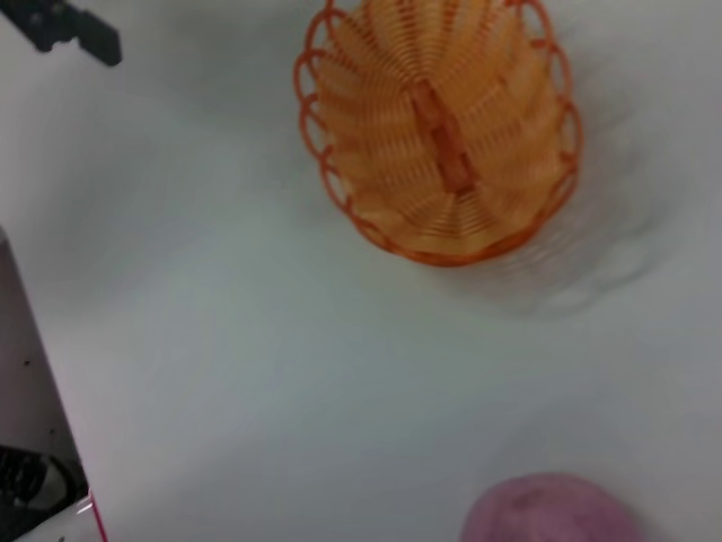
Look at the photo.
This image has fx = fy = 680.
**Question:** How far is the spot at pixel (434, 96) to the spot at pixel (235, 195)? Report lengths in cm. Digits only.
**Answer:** 12.4

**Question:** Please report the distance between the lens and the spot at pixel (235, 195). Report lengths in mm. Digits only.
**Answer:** 387

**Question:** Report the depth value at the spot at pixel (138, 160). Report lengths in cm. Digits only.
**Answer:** 41.7

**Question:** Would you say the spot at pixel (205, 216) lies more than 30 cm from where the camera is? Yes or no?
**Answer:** Yes.

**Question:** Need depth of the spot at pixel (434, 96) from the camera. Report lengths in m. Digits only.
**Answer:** 0.365

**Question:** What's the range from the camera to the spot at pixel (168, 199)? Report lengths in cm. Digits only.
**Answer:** 39.9

